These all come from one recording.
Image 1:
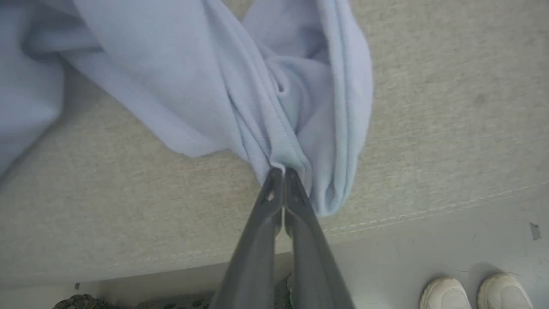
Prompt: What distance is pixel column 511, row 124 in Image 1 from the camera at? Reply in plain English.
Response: Somewhere near 10.7 cm.

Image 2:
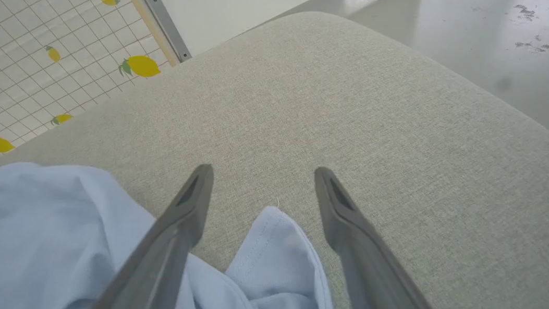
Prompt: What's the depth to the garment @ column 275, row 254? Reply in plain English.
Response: Estimated at 17.9 cm.

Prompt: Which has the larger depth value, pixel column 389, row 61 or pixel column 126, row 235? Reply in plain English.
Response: Pixel column 389, row 61, it's more distant.

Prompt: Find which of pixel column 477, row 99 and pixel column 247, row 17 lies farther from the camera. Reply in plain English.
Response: It would be pixel column 247, row 17.

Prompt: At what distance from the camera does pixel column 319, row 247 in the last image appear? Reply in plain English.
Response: 18.4 cm or so.

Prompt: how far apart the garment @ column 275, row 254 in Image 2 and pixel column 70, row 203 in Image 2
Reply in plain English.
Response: approx 17.5 cm

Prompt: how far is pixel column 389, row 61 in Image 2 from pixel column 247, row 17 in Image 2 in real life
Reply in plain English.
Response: Around 89.2 cm.

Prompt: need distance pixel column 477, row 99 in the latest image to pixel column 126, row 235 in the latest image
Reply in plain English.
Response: The distance is about 31.9 cm.

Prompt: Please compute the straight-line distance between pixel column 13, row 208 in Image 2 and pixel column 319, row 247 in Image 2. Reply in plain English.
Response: I'd say 26.1 cm.

